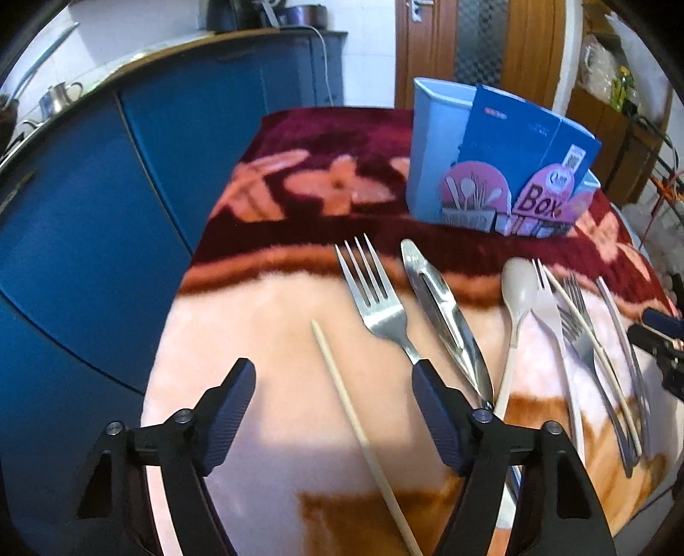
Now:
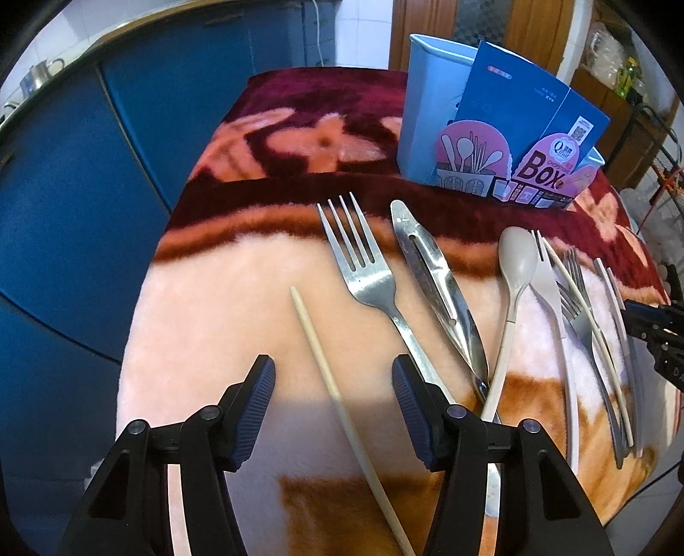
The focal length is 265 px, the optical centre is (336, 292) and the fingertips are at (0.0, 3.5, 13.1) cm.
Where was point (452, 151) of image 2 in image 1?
[456, 191]
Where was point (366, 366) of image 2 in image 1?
[382, 391]
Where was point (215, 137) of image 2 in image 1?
[234, 177]
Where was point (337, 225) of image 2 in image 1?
[353, 264]
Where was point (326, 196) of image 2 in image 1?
[342, 237]
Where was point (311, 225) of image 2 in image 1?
[329, 264]
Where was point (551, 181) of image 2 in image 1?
[549, 210]
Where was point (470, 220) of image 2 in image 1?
[475, 255]
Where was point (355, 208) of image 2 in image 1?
[369, 248]
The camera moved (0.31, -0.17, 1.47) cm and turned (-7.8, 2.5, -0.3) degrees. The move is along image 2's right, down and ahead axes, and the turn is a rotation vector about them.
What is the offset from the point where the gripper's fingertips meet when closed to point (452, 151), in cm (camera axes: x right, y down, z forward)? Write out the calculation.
Match in image 1: (456, 191)
Lens distortion: too large to triangulate
Estimated depth ≈ 14.4 cm
Right of the camera ≈ 7.7 cm
Down from the camera ≈ -9.3 cm
From the fingertips = (right, down, depth) − fingertips = (7.7, -9.3, 14.4) − (0.0, 3.5, 13.1) = (7.7, -12.8, 1.3) cm
Between the fingers? no
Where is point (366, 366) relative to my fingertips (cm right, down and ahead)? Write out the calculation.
Match in image 1: (382, 391)
Lens distortion: too large to triangulate
Estimated depth ≈ 12.1 cm
Right of the camera = (x − centre x) × depth ÷ focal length = (366 − 336) × 12.1 ÷ 265 = 1.4 cm
Down from the camera = (y − centre y) × depth ÷ focal length = (366 − 292) × 12.1 ÷ 265 = 3.4 cm
From the fingertips = (right, down, depth) − fingertips = (1.4, 3.4, 12.1) − (0.0, 3.5, 13.1) = (1.4, -0.1, -1.0) cm
Between the fingers? yes
